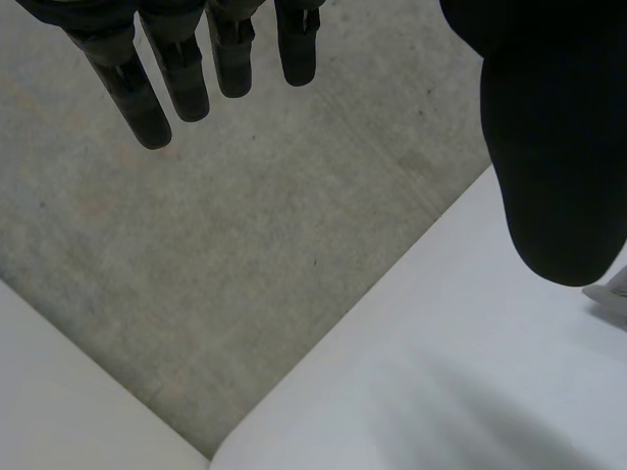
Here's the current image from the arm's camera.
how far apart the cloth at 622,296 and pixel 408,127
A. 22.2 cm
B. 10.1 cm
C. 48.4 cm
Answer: C
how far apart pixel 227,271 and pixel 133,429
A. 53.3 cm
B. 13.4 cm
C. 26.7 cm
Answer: C
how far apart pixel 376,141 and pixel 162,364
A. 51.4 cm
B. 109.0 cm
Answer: A
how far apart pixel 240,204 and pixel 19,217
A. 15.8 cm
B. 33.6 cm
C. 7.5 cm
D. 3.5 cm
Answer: B
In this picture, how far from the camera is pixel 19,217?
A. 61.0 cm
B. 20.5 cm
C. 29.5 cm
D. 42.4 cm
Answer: A
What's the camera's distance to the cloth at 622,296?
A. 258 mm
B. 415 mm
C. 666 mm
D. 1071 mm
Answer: A
